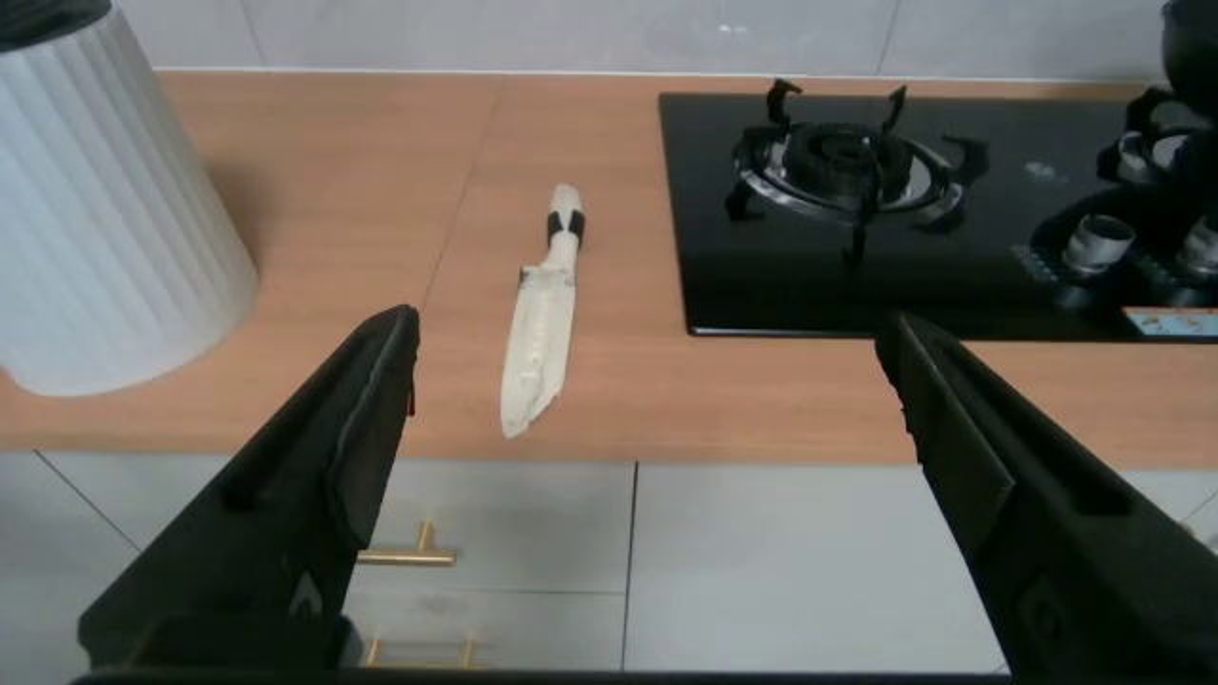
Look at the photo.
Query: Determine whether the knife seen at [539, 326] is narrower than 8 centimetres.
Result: Yep.
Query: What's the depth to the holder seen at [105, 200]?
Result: About 33.8 centimetres from the camera.
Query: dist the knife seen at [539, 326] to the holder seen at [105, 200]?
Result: Estimated: 25.1 centimetres.
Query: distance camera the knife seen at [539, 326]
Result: The depth is 41.4 centimetres.
